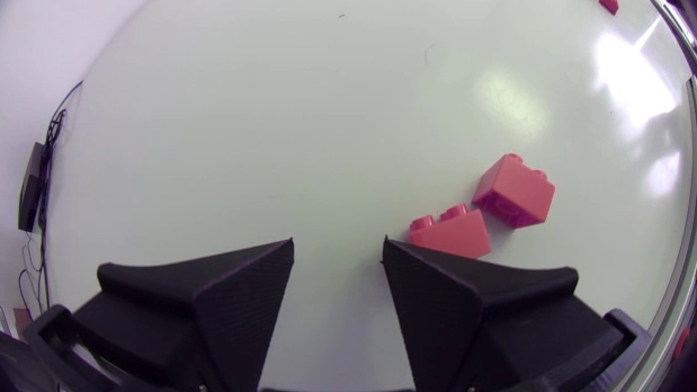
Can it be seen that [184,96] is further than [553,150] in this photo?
Yes

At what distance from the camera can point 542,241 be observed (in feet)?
0.374

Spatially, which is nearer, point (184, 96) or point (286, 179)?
point (286, 179)

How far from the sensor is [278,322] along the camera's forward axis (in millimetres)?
130

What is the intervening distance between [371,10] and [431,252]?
18.3 centimetres

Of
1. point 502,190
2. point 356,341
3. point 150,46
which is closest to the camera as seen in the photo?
point 502,190

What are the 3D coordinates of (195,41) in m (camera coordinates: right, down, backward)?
(-0.162, -0.162, -0.199)

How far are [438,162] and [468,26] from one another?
0.120 meters

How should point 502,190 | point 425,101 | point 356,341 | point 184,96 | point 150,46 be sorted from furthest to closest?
point 150,46, point 184,96, point 425,101, point 356,341, point 502,190

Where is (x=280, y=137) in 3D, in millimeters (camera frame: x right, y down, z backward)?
(-42, -36, -153)

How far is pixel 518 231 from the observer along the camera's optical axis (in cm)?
11.8

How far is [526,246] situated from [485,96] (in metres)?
0.094

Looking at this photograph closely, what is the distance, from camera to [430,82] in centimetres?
14.4

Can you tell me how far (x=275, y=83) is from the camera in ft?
0.534

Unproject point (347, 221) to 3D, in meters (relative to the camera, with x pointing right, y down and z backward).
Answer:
(-0.001, 0.013, -0.136)

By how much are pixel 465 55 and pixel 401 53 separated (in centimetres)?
4.6

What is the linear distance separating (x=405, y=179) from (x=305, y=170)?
0.057 metres

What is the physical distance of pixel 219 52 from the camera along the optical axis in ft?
0.604

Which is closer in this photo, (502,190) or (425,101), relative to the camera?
(502,190)

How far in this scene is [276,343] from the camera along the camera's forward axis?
0.128 m

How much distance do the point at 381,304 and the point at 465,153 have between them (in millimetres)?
93

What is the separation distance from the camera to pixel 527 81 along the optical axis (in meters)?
0.133

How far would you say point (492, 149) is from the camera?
13.0 centimetres
